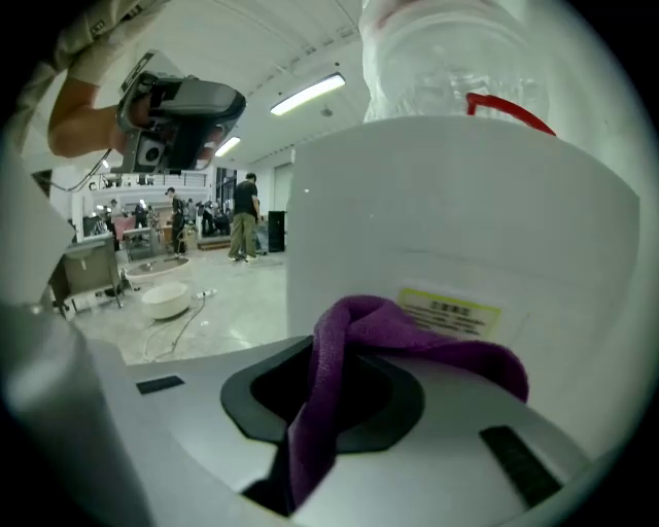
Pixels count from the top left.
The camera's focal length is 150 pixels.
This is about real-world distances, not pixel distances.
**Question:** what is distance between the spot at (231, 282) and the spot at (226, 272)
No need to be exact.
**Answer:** 0.5 metres

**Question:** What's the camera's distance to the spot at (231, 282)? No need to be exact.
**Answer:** 1.8 metres

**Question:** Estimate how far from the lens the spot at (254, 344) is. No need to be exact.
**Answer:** 0.9 metres

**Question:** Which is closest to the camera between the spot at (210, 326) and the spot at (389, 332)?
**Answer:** the spot at (389, 332)

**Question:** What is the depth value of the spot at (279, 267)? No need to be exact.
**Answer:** 2.6 metres

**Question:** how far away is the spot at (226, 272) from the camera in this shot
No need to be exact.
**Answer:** 2.1 metres

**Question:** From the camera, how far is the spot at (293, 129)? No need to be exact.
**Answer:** 2.7 metres

